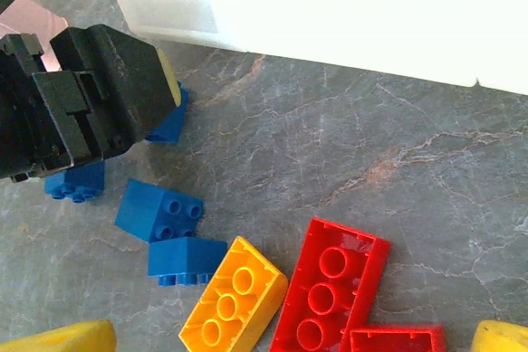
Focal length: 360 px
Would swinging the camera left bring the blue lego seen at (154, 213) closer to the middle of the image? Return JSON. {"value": "yes"}
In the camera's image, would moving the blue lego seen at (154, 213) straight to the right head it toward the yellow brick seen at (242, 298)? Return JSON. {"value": "yes"}
